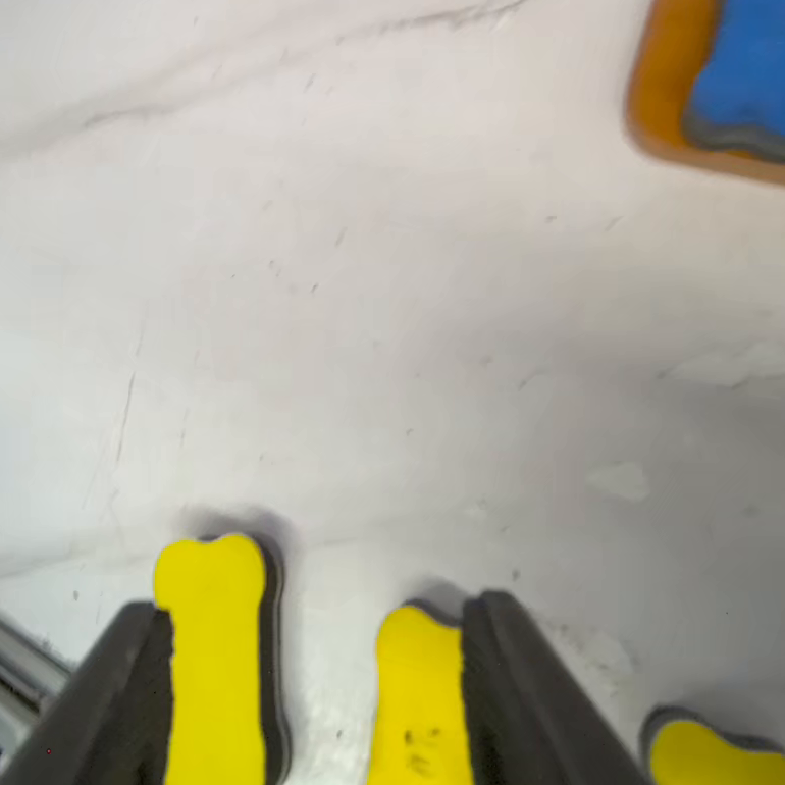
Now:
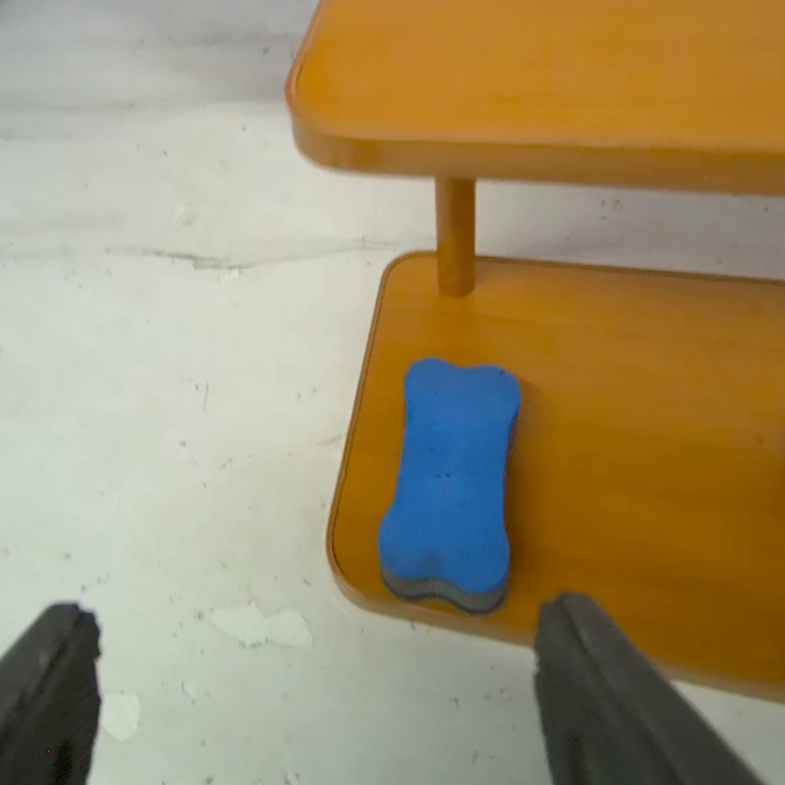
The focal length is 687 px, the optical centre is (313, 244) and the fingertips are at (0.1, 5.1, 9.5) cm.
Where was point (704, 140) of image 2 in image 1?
out of view
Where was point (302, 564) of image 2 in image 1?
[750, 298]
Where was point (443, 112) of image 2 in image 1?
out of view
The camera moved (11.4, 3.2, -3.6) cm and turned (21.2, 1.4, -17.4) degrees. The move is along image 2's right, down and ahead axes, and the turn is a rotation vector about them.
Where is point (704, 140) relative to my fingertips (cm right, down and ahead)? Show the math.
Match in image 1: out of view, so can't triangulate
Depth ≈ 12.1 cm
Right of the camera = (x − centre x) × depth ÷ focal length = (704 − 313) × 12.1 ÷ 687 = 6.9 cm
Down from the camera = (y − centre y) × depth ÷ focal length = (140 − 244) × 12.1 ÷ 687 = -1.8 cm
Offset = (right, down, depth) − fingertips = (6.9, -1.8, 12.1) − (0.1, 5.1, 9.5) = (6.8, -6.9, 2.6) cm
Between the fingers? no
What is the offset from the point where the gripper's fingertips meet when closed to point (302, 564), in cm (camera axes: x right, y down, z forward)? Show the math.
Match in image 1: (750, 298)
Lens distortion: small
Without the rotation = (750, 298) rotated by (-21.2, -1.4, 17.4) degrees = (706, 719)
Parallax in x = 706 − 302 = 404 px
Pixels from centre = 706 − 313 = 393 px
Depth = (focal length × move right − pixels from centre × move ahead) ÷ parallax = (687 × 11.4 − 393 × (-3.6)) ÷ 404 = (7831.8 − (-1414.8)) ÷ 404 = 9246.6 ÷ 404 = 22.9 cm
Right of the camera ≈ -0.4 cm
Down from the camera ≈ 10.0 cm
Offset = (right, down, depth) − fingertips = (-0.4, 10.0, 22.9) − (0.1, 5.1, 9.5) = (-0.5, 4.9, 13.4) cm
Between the fingers? no
